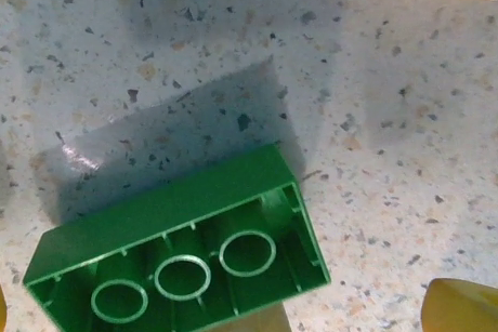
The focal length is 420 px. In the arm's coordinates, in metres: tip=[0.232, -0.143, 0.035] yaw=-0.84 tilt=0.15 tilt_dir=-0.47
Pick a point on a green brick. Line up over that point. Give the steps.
Green brick: pixel (211, 248)
Going straight down, the gripper lands at: (208, 284)
Error right in the picture: about 0.001 m
Error up in the picture: about 0.007 m
Picture right, in the arm's axes = (cos(yaw), sin(yaw)) = (cos(-0.84), sin(-0.84)) = (0.667, -0.745)
Picture up, in the arm's axes = (-sin(yaw), cos(yaw)) = (0.745, 0.667)
Move = error right * picture right + error up * picture up = 0.001 * (0.667, -0.745) + 0.007 * (0.745, 0.667) = (0.006, 0.004) m
Goal = tip + move = (0.232, -0.143) + (0.006, 0.004) = (0.238, -0.139) m
Distance to move = sqrt(0.006^2 + 0.004^2) = 0.007 m
Lined up already (within 0.02 m)? 0.007 < 0.02, so yes
